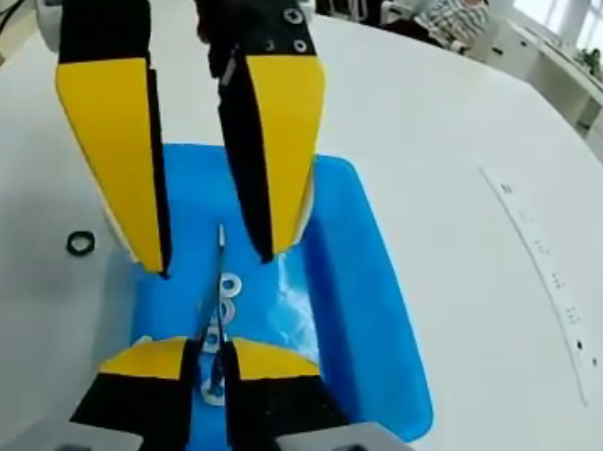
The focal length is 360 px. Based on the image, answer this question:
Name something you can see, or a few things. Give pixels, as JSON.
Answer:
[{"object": "tweezers", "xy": [220, 259]}]

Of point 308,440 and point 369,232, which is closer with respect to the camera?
point 308,440

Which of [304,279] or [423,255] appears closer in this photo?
[304,279]

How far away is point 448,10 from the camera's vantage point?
174.6 centimetres

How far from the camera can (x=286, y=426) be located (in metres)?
0.07

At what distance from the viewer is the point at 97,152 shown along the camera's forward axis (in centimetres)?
6.5

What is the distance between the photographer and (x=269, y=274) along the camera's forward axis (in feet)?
0.71

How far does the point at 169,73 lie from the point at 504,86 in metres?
0.75

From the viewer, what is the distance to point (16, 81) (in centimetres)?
26.4

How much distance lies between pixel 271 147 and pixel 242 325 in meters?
0.13

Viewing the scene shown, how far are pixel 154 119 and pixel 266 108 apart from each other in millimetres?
27

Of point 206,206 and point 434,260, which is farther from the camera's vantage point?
point 434,260

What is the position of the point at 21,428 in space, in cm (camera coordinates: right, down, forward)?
(-12.3, 10.6, 11.1)

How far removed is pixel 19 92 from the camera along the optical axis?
255mm

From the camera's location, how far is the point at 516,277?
0.29 metres

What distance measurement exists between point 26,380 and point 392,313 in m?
0.18

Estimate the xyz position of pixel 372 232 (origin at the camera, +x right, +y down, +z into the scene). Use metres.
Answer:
(0.039, 0.004, 0.193)

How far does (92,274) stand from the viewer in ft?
0.58
